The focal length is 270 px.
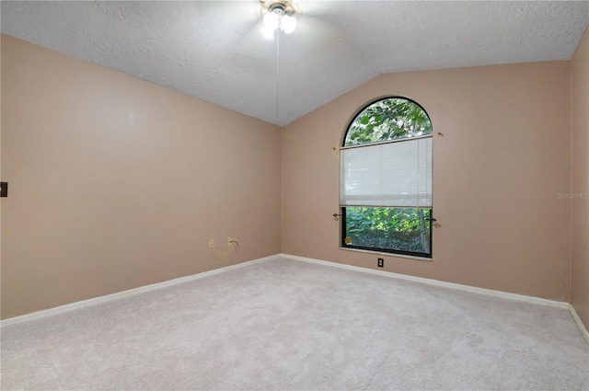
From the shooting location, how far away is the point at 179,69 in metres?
2.82

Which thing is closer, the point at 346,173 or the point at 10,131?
the point at 10,131

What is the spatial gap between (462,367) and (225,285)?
2352 millimetres

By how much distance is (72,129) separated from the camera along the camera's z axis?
2441mm

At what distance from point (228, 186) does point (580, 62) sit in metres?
3.85

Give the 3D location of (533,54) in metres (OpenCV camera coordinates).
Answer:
(2.30, -1.35, 2.57)

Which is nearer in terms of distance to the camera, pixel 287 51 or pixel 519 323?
pixel 519 323

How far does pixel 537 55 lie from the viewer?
2.57 metres

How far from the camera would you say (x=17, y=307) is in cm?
216

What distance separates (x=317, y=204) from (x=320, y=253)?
2.51 feet

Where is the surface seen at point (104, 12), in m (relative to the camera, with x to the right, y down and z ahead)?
(-1.45, -1.40, 2.03)

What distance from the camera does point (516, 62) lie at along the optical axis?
2744 mm

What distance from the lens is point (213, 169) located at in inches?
143

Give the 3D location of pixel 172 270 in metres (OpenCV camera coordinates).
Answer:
(-1.44, 0.88, 3.16)

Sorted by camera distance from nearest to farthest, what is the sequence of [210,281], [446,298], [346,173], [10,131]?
[10,131] → [446,298] → [210,281] → [346,173]

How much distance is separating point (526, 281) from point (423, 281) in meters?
0.97

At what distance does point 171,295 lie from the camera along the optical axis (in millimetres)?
2773

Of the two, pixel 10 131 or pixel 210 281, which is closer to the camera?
pixel 10 131

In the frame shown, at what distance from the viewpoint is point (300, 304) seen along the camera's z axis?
255cm

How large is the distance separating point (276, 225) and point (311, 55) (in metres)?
2.70

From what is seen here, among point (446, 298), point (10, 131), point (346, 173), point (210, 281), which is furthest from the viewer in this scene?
point (346, 173)

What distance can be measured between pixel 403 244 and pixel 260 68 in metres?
2.82

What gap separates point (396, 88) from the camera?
11.5 feet
